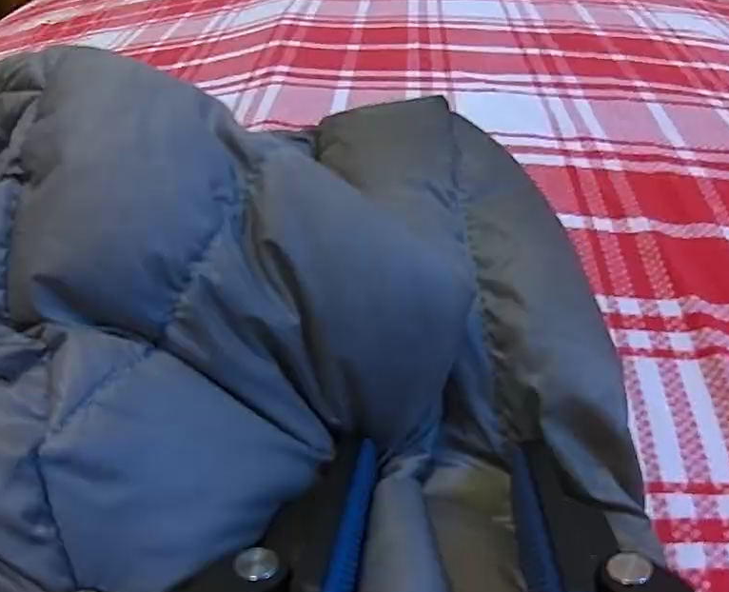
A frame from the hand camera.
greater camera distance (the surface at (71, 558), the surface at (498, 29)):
The surface at (498, 29).
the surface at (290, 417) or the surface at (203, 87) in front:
The surface at (290, 417).
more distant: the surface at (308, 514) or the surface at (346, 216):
The surface at (346, 216).
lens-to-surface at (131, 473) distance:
8.7 cm.
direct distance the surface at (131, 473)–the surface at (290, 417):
3.0 cm.
